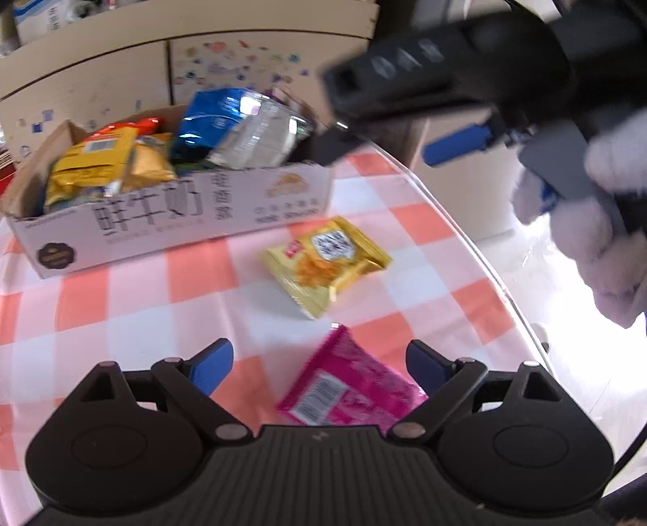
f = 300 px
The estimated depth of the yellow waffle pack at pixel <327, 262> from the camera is 22.8 cm.
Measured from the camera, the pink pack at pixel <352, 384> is 16.4 cm away.
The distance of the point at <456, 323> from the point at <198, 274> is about 21.0 cm.
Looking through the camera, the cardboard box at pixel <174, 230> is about 21.7 cm away.
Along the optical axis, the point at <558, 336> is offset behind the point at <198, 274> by 40.4 cm.
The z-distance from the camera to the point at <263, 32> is 27.9 cm.
